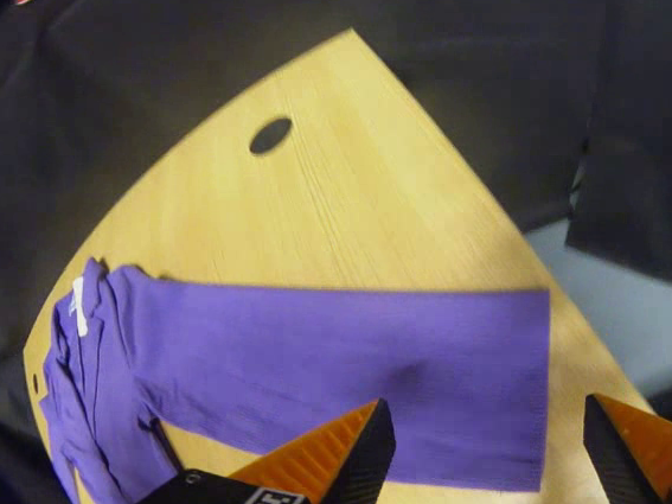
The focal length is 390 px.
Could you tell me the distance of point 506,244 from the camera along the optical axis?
215 millimetres

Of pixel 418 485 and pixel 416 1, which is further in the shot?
pixel 416 1

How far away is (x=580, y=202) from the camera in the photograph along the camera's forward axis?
0.706m

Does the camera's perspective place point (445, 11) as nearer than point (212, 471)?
No

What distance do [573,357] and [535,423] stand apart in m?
0.047

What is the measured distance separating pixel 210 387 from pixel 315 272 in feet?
0.473

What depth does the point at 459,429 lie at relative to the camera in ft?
0.588

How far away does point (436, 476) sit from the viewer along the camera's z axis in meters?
0.174

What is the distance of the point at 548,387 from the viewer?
6.59 inches

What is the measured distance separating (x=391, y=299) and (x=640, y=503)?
0.192m

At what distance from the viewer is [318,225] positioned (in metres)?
0.301

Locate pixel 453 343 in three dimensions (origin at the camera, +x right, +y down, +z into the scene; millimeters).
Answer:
(64, 59, 203)

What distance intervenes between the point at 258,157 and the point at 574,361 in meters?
0.358

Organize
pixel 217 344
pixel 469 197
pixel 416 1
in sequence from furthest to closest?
1. pixel 416 1
2. pixel 217 344
3. pixel 469 197

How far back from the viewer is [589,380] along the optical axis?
6.18 inches

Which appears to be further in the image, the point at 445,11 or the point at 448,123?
the point at 448,123

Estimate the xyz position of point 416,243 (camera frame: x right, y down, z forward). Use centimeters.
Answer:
(5.3, -0.6, 24.9)

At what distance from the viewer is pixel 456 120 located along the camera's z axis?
597mm

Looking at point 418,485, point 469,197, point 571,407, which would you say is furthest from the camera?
point 469,197

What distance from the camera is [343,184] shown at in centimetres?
30.8

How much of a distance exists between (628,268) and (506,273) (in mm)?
703

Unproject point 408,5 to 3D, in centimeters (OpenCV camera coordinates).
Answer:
(6.0, -37.3, 40.7)

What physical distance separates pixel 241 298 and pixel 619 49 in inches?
24.11
